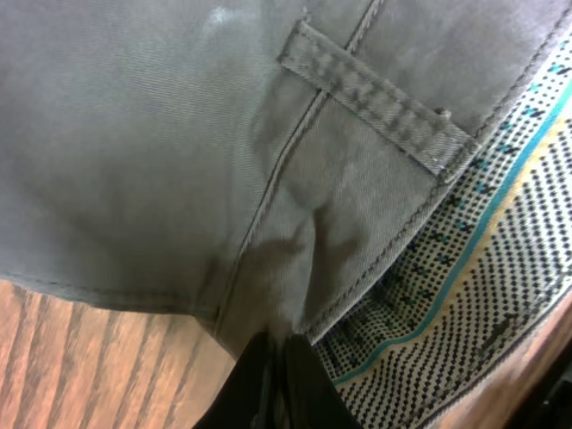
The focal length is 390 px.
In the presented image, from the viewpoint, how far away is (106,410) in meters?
0.140

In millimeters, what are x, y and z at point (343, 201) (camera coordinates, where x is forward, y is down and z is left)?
(111, -4, -16)

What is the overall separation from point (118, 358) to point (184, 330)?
1.00 inches

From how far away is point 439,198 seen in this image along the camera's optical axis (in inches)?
4.23

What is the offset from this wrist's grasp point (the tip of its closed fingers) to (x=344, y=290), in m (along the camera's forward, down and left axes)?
(0.014, -0.013, -0.019)

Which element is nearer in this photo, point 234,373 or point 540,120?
point 234,373

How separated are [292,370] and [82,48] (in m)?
0.093

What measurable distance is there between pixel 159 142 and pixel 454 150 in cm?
8.2

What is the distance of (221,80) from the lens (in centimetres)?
10.7

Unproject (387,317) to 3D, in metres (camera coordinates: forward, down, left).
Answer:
(0.111, 0.030, -0.029)

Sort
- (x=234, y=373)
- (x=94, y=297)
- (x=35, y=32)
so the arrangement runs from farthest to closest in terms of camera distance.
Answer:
(x=94, y=297)
(x=35, y=32)
(x=234, y=373)

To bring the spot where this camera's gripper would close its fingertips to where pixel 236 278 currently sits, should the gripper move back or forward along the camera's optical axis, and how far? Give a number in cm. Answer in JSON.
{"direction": "forward", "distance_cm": 2.0}

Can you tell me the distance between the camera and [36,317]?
0.127m

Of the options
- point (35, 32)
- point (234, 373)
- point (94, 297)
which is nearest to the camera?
point (234, 373)

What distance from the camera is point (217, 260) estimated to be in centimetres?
11.7

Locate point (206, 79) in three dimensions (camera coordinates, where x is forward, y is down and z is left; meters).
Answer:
(0.106, -0.037, 0.022)

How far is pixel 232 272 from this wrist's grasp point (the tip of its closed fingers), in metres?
0.030

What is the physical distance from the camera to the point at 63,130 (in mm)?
102

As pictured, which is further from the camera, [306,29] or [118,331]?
[118,331]

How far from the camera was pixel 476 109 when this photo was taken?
0.108 m

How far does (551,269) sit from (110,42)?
124mm

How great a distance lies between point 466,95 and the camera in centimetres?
10.8

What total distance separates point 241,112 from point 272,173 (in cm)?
1.9

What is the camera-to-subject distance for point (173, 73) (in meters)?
0.104

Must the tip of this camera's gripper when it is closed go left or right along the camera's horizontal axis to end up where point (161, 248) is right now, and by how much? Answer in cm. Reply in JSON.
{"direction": "left", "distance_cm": 3.5}

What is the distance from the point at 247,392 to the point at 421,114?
8.5cm

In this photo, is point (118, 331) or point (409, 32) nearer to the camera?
point (409, 32)
